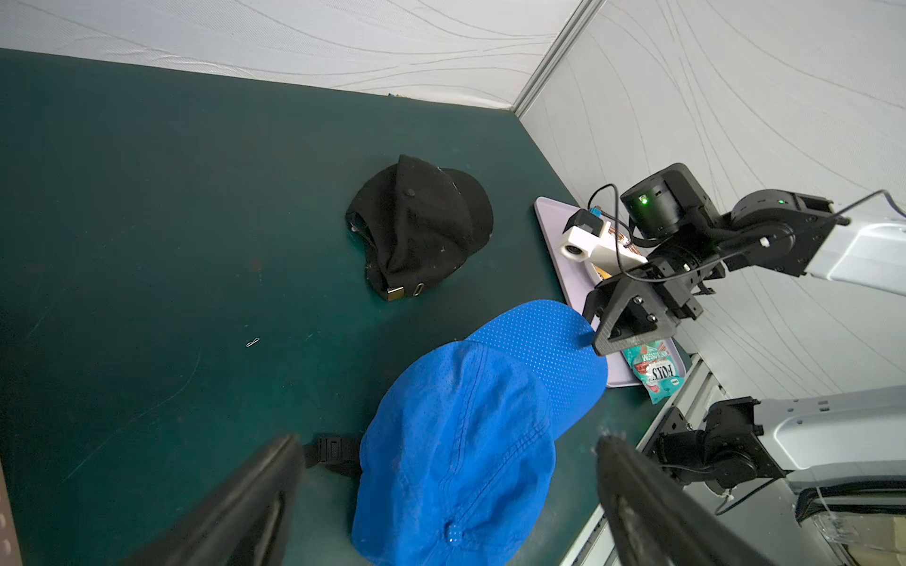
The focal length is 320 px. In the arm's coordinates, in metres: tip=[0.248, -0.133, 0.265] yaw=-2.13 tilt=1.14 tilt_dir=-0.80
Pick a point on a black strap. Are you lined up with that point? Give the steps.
Black strap: at (331, 451)
Spot straight below the gripper: (314, 491)
Error right in the picture ~ 0.008 m
Error up in the picture ~ 0.030 m
Picture right, in the arm's axes = (cos(yaw), sin(yaw)) = (cos(-2.13), sin(-2.13)) = (-0.531, -0.848)
Picture up, in the arm's axes = (-sin(yaw), cos(yaw)) = (0.848, -0.531)
Move = error right * picture right + error up * picture up = 0.008 * (-0.531, -0.848) + 0.030 * (0.848, -0.531) = (0.021, -0.023) m
Target = tip + move = (0.248, -0.133) + (0.021, -0.023) = (0.269, -0.156) m
Length of the move = sqrt(0.021**2 + (-0.023)**2) = 0.031 m
Lined up (within 0.02 m)? 0.031 >= 0.02, so no
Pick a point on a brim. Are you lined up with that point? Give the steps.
Brim: at (542, 333)
Spot straight below the gripper: (314, 491)
Error right in the picture ~ 0.169 m
Error up in the picture ~ 0.122 m
Picture right, in the arm's axes = (cos(yaw), sin(yaw)) = (cos(-2.13), sin(-2.13)) = (-0.531, -0.848)
Picture up, in the arm's axes = (-sin(yaw), cos(yaw)) = (0.848, -0.531)
Move = error right * picture right + error up * picture up = 0.169 * (-0.531, -0.848) + 0.122 * (0.848, -0.531) = (0.014, -0.208) m
Target = tip + move = (0.248, -0.133) + (0.014, -0.208) = (0.262, -0.341) m
Length of the move = sqrt(0.014**2 + (-0.208)**2) = 0.208 m
Lined up (within 0.02 m)? 0.208 >= 0.02, so no
